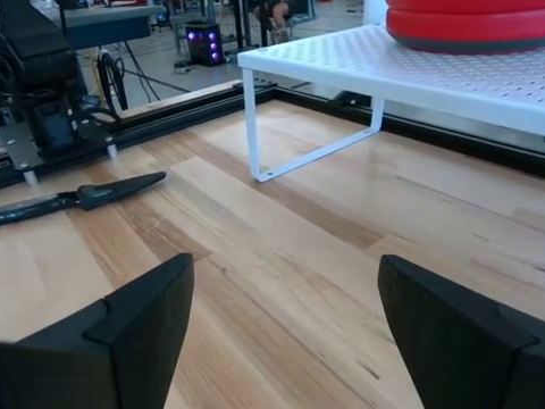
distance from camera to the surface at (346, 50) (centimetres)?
32.7 cm

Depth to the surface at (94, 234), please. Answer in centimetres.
34.6 cm

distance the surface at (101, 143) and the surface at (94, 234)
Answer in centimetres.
18.9 cm

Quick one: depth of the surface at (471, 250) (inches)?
11.9 in

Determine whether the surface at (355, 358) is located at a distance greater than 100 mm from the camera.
yes

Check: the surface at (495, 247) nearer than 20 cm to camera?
no

